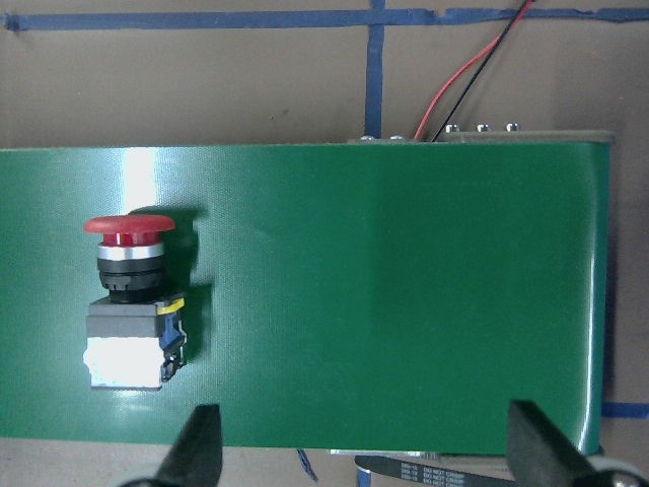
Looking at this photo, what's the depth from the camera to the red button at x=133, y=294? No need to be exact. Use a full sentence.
In camera coordinates, the red button at x=133, y=294 has a depth of 22 centimeters.
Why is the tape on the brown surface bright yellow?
The tape on the brown surface is actually blue, not yellow.
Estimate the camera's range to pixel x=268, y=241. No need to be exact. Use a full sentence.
Along the camera's viewing axis, pixel x=268, y=241 is 23 centimeters out.
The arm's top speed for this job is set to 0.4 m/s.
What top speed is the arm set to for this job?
0.4 m/s
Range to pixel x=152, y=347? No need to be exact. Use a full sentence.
The estimated depth of pixel x=152, y=347 from the camera is 21 centimeters.
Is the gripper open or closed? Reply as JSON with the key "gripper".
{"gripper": "open"}
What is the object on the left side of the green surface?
It is a push-button switch with a red mushroom-shaped cap.
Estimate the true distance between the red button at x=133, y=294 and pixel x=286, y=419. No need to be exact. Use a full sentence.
The Euclidean distance from the red button at x=133, y=294 to pixel x=286, y=419 measures 10 centimeters.
